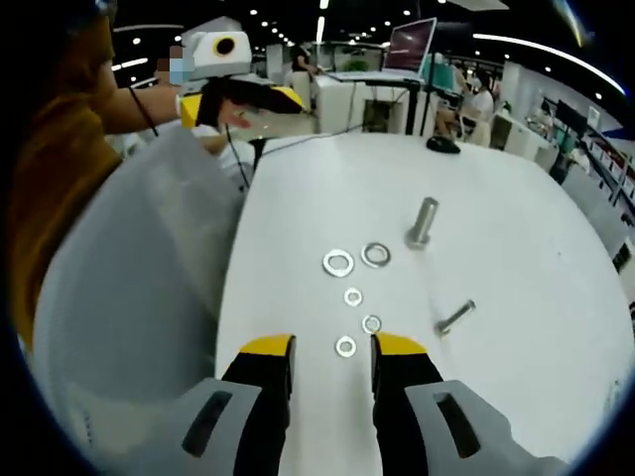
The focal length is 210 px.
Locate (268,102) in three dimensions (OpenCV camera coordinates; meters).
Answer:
(-0.055, -0.137, 0.168)

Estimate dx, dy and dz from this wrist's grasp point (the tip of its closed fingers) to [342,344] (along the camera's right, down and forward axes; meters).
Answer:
(0.012, 0.029, 0.046)

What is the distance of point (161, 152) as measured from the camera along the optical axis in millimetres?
197

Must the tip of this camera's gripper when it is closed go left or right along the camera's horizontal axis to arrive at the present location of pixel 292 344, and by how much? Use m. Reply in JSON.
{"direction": "left", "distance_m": 0.020}

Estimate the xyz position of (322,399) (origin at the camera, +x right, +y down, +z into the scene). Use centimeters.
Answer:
(-0.1, 12.9, 13.9)

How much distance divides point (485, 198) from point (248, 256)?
1.411ft

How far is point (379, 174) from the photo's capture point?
360mm

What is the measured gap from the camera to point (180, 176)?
0.744ft

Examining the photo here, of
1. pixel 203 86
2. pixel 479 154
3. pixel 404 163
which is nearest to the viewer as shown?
pixel 203 86

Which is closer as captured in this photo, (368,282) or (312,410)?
(312,410)

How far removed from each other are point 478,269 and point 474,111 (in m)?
2.050

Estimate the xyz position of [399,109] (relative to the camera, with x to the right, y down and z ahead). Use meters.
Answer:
(0.734, -1.304, 1.670)

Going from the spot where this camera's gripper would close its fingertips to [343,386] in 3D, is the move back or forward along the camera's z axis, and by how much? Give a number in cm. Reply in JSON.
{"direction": "forward", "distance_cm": 2.1}

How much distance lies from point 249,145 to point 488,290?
3.237ft

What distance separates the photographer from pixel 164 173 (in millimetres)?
200

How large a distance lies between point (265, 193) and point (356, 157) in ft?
0.672

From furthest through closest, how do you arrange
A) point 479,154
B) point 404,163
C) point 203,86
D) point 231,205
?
point 479,154 → point 404,163 → point 231,205 → point 203,86

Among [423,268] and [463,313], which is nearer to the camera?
[463,313]

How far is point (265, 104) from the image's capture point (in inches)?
6.76

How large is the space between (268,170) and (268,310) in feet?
0.919

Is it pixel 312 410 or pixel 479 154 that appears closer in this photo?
pixel 312 410

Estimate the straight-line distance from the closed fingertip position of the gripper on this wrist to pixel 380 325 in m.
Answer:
0.076

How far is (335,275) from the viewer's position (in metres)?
0.221

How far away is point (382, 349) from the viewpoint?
8.6 cm

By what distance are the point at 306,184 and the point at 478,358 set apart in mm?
341

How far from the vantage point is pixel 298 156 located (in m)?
0.411

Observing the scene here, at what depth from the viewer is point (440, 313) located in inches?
7.27
